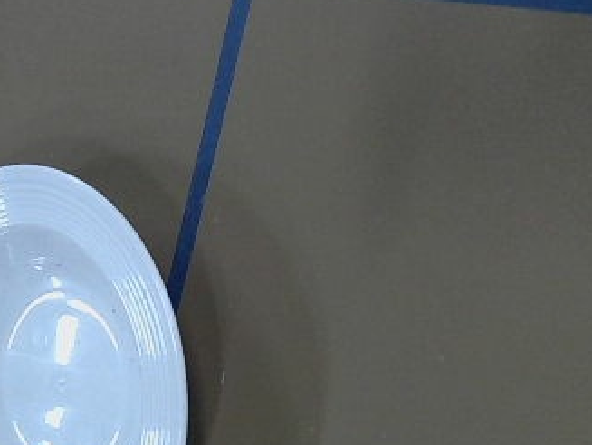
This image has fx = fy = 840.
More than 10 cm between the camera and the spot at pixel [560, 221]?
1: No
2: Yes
2
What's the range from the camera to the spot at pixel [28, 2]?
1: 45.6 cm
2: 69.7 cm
1
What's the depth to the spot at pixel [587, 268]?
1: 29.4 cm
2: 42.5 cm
1
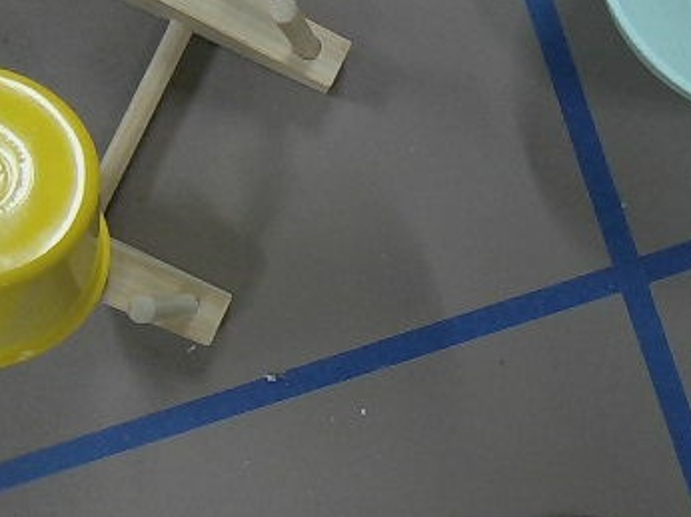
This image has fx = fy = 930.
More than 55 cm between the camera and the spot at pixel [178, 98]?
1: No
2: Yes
1
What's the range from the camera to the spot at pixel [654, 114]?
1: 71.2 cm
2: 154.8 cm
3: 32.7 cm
3
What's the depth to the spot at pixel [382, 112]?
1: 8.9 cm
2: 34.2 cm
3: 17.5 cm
2
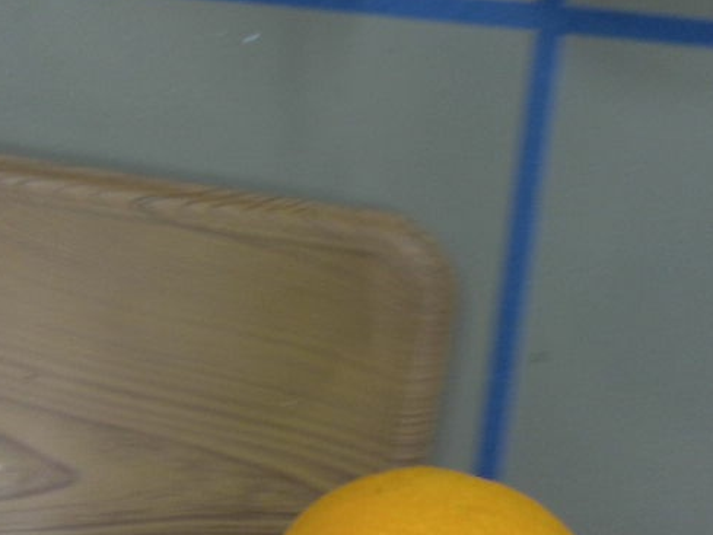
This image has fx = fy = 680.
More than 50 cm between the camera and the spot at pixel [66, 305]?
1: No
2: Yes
1
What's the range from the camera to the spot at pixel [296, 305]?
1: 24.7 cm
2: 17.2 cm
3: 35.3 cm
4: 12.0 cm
1
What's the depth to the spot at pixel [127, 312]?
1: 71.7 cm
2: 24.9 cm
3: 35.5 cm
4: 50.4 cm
2
